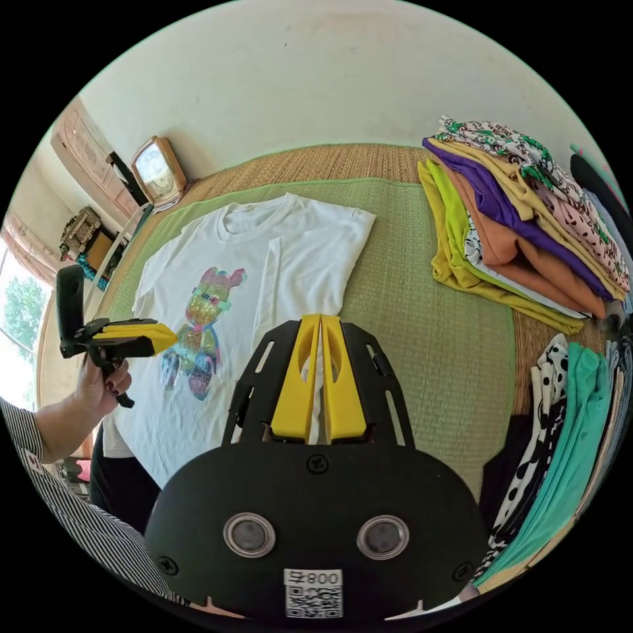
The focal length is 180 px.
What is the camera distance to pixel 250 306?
26.7 cm

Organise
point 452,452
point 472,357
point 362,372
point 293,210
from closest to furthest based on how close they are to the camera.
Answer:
1. point 362,372
2. point 452,452
3. point 472,357
4. point 293,210

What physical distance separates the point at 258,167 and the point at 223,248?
37.5 centimetres

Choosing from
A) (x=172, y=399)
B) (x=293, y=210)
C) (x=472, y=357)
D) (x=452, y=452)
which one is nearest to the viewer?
(x=452, y=452)

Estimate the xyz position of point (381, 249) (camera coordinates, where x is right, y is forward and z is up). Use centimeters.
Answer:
(9.4, 25.0, 10.4)

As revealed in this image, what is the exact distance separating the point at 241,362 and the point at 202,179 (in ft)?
2.91

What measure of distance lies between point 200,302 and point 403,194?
0.44 metres

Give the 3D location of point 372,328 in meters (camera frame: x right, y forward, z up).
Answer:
(0.065, 0.214, -0.010)

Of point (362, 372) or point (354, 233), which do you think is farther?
point (354, 233)

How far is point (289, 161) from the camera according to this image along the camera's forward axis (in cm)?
43.0

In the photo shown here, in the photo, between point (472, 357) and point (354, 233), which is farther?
point (354, 233)

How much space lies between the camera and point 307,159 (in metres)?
0.41

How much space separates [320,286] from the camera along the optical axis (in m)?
0.24

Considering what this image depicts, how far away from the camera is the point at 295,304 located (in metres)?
0.25

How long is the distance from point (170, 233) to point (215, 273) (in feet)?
1.29

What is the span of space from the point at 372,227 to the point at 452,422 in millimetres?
293

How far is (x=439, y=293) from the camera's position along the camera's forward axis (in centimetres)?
20.9

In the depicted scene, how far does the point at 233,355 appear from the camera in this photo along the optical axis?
0.796 ft

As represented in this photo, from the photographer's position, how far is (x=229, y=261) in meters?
0.32

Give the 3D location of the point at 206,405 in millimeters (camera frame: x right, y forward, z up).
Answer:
(-162, 222, -124)

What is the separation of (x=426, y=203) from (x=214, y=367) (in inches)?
17.87

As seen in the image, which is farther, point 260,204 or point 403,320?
point 260,204

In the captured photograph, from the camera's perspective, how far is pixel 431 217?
25.4cm
